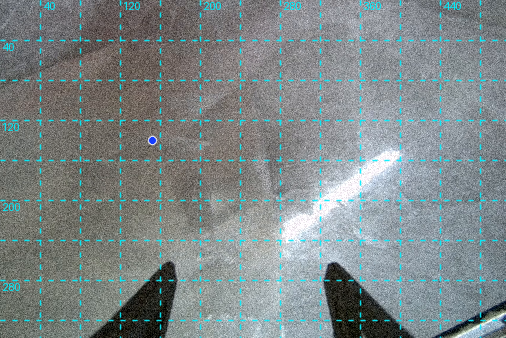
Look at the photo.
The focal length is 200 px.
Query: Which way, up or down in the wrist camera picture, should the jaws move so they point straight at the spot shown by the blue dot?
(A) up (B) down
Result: (A)
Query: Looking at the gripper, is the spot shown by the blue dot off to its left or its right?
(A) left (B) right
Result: (A)
